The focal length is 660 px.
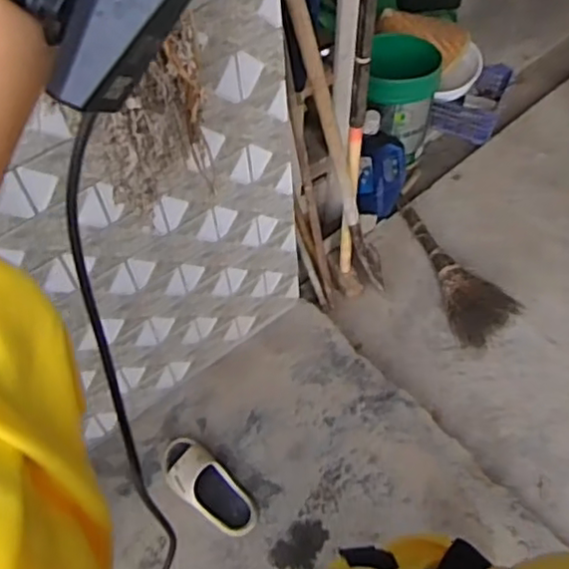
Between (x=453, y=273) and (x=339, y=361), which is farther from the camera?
(x=453, y=273)

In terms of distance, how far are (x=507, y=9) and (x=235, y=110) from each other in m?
1.858

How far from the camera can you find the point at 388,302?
1.881 metres

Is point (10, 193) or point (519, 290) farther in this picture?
point (519, 290)

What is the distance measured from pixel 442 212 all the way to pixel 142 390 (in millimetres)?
1076

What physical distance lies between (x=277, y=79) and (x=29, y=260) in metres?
0.533

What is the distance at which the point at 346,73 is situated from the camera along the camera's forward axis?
5.076ft

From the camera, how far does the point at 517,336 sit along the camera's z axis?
178.1cm

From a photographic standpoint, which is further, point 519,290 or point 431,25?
point 431,25

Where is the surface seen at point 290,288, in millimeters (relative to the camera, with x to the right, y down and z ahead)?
(15, 10, 1694)

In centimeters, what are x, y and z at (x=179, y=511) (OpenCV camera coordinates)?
(-22.9, 49.7, 144.9)

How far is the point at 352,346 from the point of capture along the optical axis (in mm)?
1697

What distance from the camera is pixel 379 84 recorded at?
6.403 ft

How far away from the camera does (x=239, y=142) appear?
1217 mm

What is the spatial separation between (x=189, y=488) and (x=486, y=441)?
744mm

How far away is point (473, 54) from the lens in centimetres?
221.5

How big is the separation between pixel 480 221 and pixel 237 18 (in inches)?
47.35

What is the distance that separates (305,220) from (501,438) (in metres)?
0.731

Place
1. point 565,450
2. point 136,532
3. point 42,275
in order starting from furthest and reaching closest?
point 565,450 > point 136,532 > point 42,275

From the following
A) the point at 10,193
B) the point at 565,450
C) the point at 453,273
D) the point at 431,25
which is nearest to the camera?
the point at 10,193

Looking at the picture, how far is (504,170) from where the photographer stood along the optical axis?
83.32 inches

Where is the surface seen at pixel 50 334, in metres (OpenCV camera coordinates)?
(-0.095, 0.020, 0.268)

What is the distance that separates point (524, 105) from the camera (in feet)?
7.959
